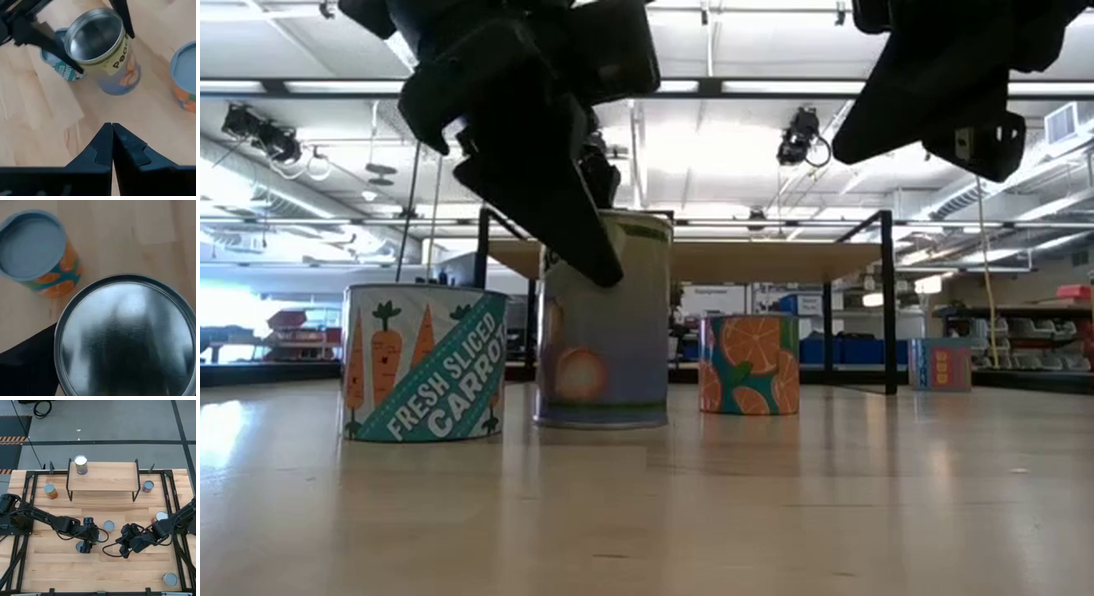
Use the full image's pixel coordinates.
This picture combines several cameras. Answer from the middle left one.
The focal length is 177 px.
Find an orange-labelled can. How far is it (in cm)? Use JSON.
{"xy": [35, 254], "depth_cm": 14.9}
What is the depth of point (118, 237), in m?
0.203
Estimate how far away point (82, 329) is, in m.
0.082
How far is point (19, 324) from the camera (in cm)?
18.9
